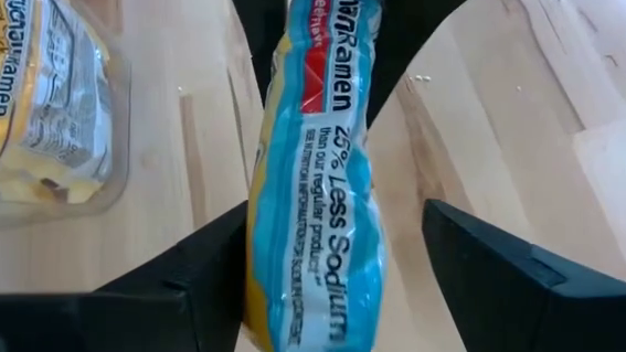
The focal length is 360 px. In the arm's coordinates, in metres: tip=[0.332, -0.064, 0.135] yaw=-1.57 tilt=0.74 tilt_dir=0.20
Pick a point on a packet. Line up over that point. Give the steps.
Packet: at (314, 231)
Where the gripper would land: (351, 221)
Error right in the picture ~ -0.005 m
Error up in the picture ~ -0.009 m
Picture right, in the arm's axes = (cos(yaw), sin(yaw)) = (cos(-1.57), sin(-1.57)) = (0.001, -1.000)
Picture up, in the arm's axes = (-sin(yaw), cos(yaw)) = (1.000, 0.001)
Move = error right * picture right + error up * picture up = -0.005 * (0.001, -1.000) + (-0.009) * (1.000, 0.001) = (-0.009, 0.005) m
Target = tip + move = (0.332, -0.064) + (-0.009, 0.005) = (0.323, -0.059) m
Length of the move = sqrt((-0.009)**2 + 0.005**2) = 0.010 m
Lined up before moving (within 0.02 m)? 0.010 < 0.02, so yes
